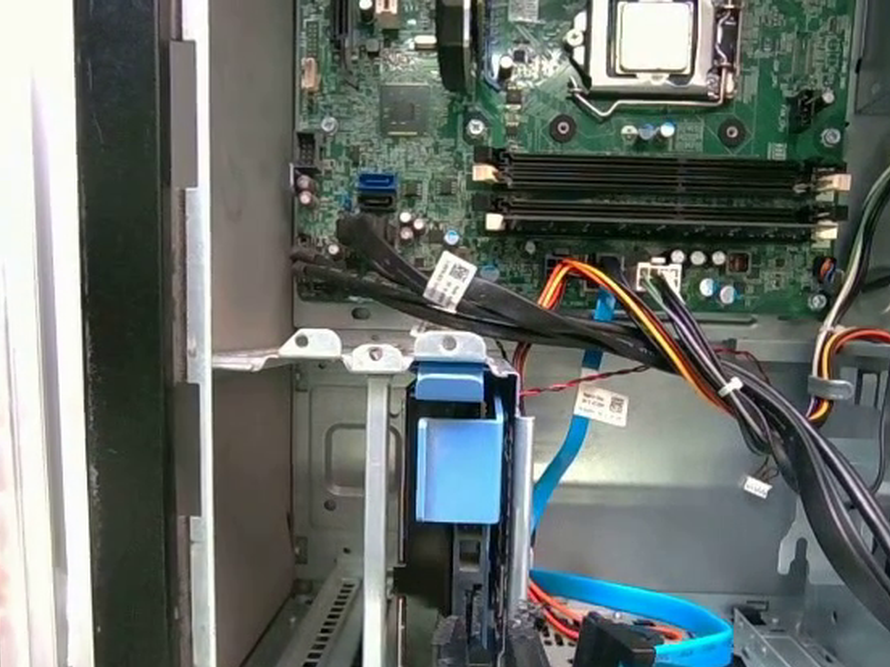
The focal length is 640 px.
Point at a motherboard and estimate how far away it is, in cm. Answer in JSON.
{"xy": [519, 136], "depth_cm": 28.4}
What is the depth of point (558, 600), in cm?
22.1
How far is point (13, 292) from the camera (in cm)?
31.8
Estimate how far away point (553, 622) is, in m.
0.213
